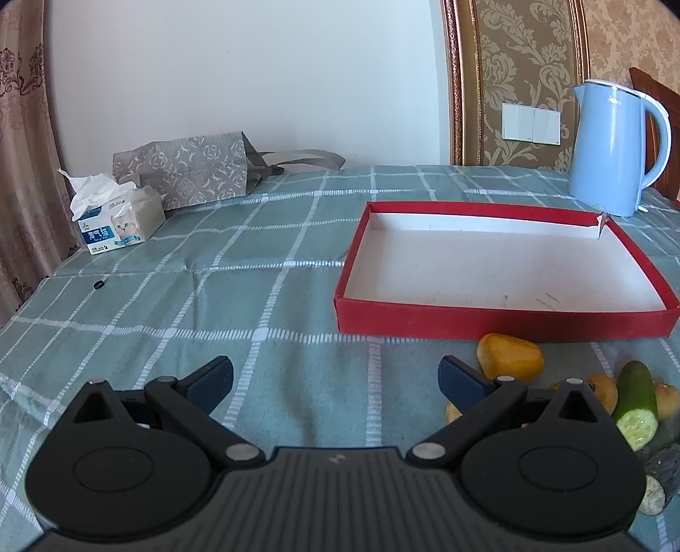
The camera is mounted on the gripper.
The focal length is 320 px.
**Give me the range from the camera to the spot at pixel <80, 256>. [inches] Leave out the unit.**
17.2

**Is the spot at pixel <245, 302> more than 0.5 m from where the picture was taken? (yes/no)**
no

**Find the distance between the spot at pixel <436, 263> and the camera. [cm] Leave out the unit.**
29.8

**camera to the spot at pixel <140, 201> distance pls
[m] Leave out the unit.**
0.424

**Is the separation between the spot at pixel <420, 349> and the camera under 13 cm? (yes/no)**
no

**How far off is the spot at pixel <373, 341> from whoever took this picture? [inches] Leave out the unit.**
8.9

